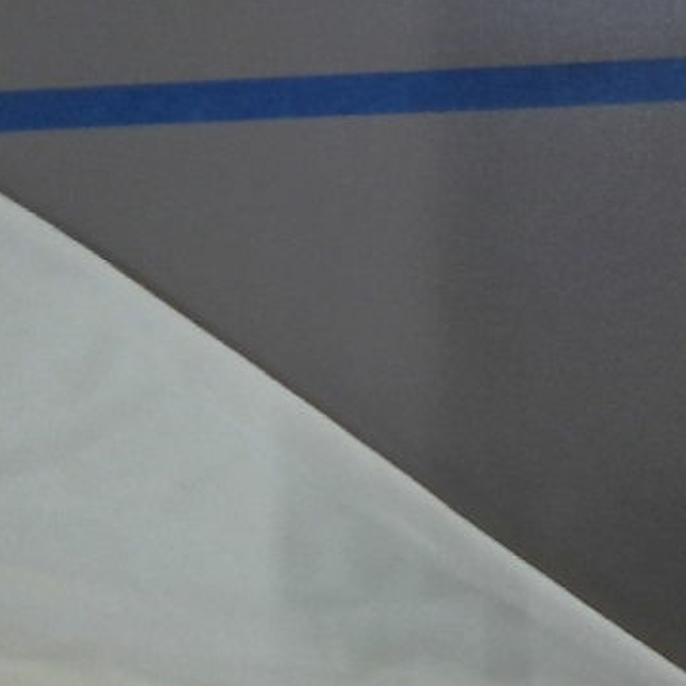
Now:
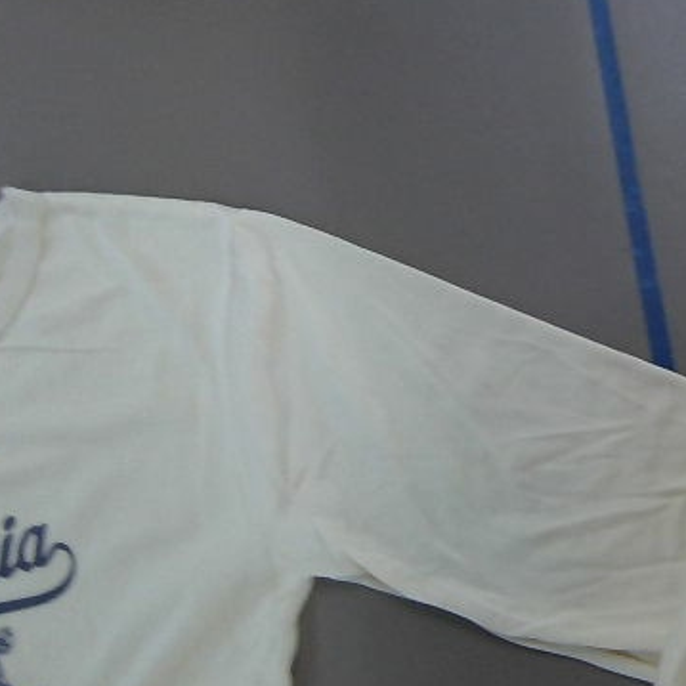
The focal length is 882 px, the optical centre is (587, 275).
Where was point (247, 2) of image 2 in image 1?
out of view
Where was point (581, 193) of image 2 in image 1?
out of view
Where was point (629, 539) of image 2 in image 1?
out of view
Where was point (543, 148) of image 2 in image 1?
out of view
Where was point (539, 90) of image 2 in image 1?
out of view
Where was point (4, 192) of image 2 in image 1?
out of view
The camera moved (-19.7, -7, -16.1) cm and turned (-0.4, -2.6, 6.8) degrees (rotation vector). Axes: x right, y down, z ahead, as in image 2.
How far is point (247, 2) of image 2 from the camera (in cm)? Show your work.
Match in image 1: out of view, so can't triangulate
Estimated depth ≈ 43.8 cm
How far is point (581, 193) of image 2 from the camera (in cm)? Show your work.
Match in image 1: out of view, so can't triangulate
Estimated depth ≈ 39.6 cm
